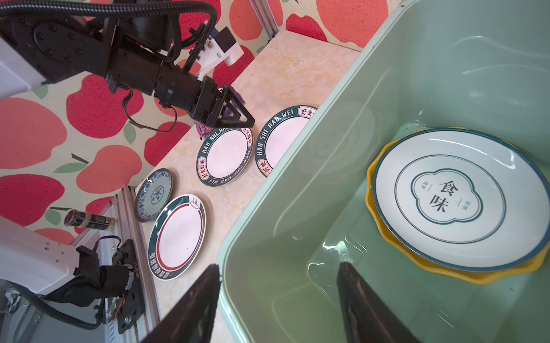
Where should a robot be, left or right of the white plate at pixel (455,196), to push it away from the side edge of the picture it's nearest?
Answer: Right.
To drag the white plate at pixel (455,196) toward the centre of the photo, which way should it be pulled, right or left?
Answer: Left.
